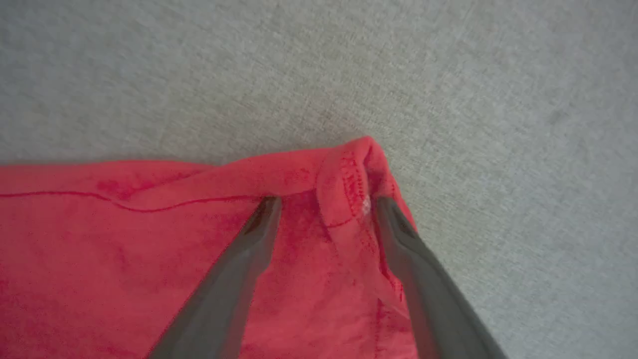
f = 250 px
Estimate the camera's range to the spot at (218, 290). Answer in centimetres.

That's 6.1 centimetres.

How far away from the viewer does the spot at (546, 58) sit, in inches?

I'd estimate 4.3 inches.

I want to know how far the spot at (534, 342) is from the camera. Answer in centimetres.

Depth: 13.8 centimetres.

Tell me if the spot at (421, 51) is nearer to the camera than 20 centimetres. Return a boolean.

True

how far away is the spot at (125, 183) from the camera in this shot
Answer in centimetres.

That's 9.2 centimetres.

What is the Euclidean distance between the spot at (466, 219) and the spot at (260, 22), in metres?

Best guess: 0.123 metres.

